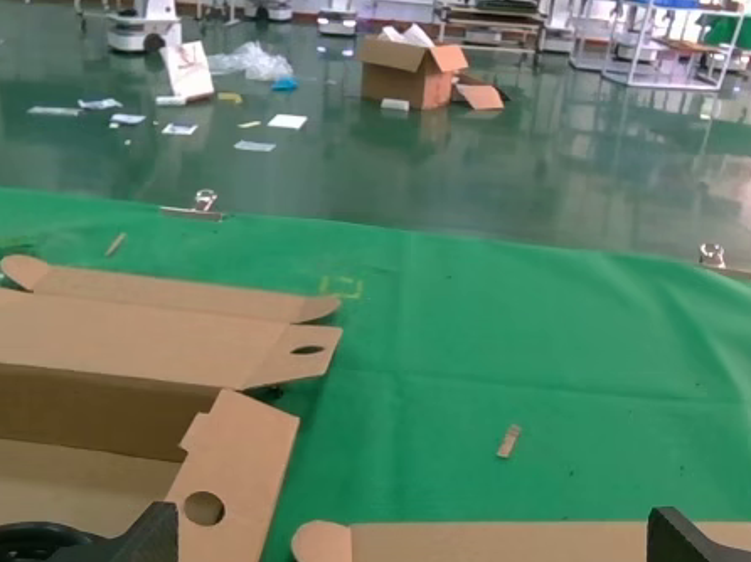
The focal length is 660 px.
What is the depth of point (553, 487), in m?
0.41
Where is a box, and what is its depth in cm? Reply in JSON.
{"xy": [413, 74], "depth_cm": 392.5}
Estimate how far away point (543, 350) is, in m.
0.55
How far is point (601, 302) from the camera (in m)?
0.63
